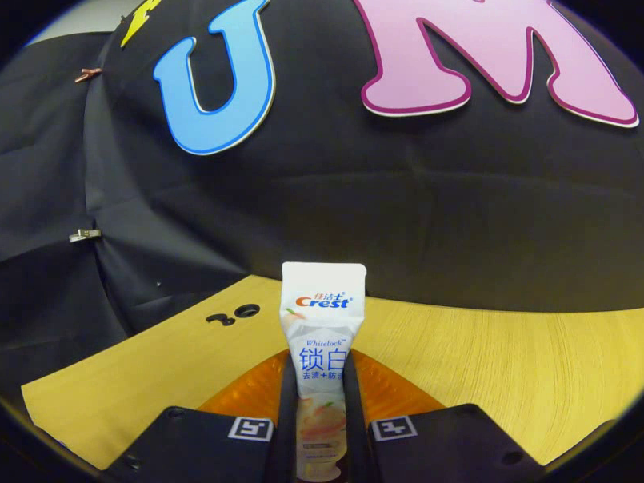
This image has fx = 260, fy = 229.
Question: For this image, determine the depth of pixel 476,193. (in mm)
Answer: Estimated at 263mm.

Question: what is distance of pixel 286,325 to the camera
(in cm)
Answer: Its depth is about 12.6cm.

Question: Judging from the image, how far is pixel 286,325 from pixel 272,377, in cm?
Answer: About 3.2cm.

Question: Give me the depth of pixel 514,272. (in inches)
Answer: Somewhere near 11.4in.

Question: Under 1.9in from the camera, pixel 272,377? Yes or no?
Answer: no

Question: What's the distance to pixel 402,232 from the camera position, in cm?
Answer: Maybe 34.9cm.

